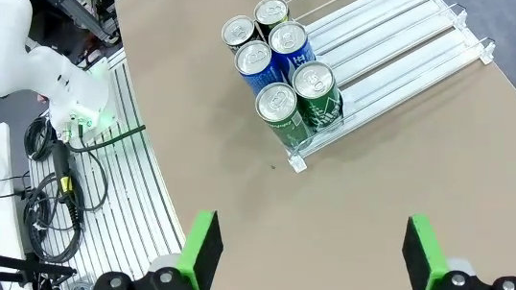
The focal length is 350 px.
Determine the physical width of the green can at (320, 98). I need it in centimetres. -> Approximately 5 cm.
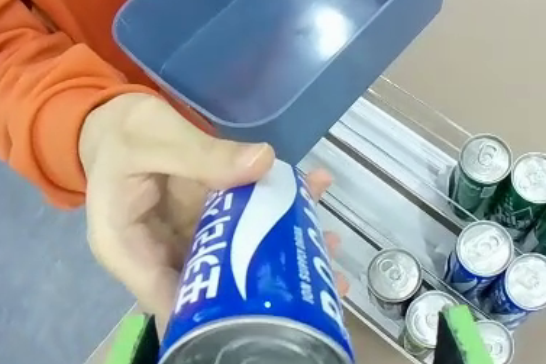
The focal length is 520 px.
Determine the physical width of the dark can at (485, 160). I need it in centimetres. -> Approximately 4 cm.
